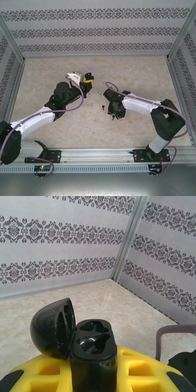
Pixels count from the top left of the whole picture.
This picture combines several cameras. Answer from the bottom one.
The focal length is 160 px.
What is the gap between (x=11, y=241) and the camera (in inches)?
17.82

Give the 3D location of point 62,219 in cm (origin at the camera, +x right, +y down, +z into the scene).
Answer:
(-11.6, -24.5, 52.4)

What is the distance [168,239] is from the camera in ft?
2.177

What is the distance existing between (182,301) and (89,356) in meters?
0.704

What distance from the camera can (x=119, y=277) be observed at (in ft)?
2.880

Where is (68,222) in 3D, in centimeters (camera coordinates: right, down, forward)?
(-10.0, -24.3, 54.6)

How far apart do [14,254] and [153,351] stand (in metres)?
0.505

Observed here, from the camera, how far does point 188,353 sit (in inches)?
6.07

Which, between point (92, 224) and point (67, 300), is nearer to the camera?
point (67, 300)

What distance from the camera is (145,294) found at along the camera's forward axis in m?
0.788

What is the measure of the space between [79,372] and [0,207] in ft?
1.567

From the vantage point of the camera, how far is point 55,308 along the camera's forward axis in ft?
0.238

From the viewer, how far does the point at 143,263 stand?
2.513 feet

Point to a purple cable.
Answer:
(186, 329)

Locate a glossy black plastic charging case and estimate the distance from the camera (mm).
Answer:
(90, 349), 78 mm

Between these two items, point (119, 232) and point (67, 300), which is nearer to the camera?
point (67, 300)

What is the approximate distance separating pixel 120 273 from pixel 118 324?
0.393 metres

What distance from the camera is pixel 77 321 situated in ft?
1.630

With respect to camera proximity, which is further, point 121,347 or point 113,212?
point 113,212
